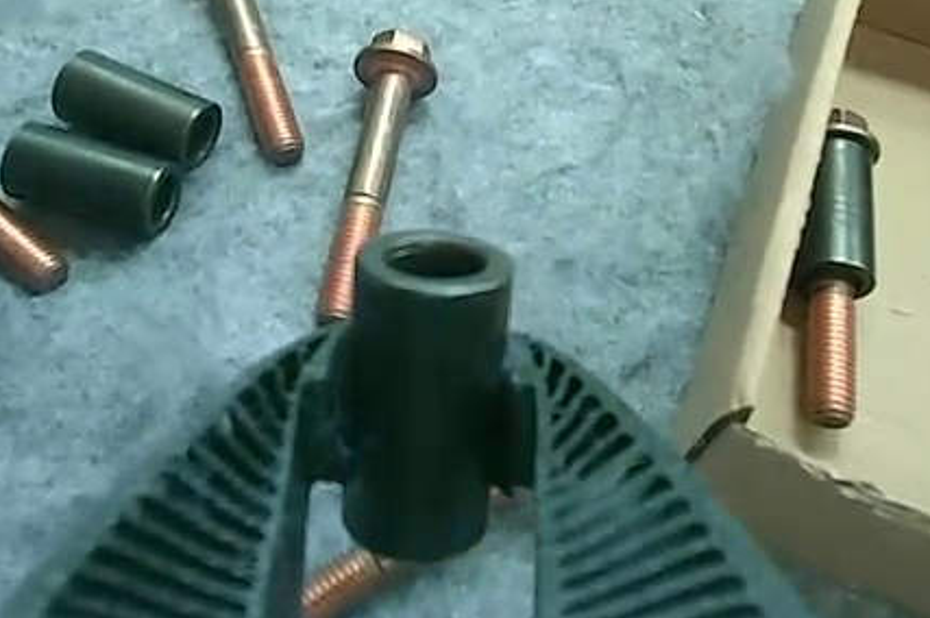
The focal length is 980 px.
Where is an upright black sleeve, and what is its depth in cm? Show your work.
Position in the image: (432, 388)
Endpoints: (416, 231), (434, 561)
Apparent span = √((434 - 416)² + (561 - 231)²) = 330 px
Real span ≈ 4.0 cm
Depth = focal length · real span / apparent span = 980 · 4.0 / 330 = 11.9 cm
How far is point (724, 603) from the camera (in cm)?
8.2
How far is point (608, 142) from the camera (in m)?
0.245
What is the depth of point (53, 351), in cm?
20.1
